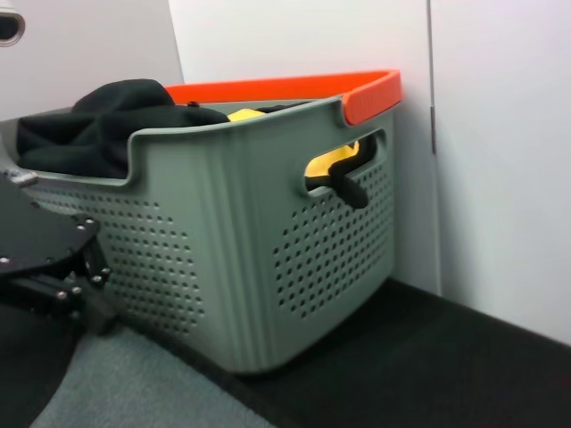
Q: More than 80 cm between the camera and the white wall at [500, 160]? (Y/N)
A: N
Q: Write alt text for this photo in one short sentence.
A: A plastic basket with an orange rim section holds dark fabric on a black surface beside white panels.
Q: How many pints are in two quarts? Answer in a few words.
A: Four pints
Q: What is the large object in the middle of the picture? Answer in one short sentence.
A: It is a grey-green plastic basket with small holes in its sides.
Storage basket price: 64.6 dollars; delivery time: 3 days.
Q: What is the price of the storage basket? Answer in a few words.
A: 64.6 dollars
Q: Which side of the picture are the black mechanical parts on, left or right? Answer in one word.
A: Left
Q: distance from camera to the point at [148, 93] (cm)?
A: ~47.5 cm
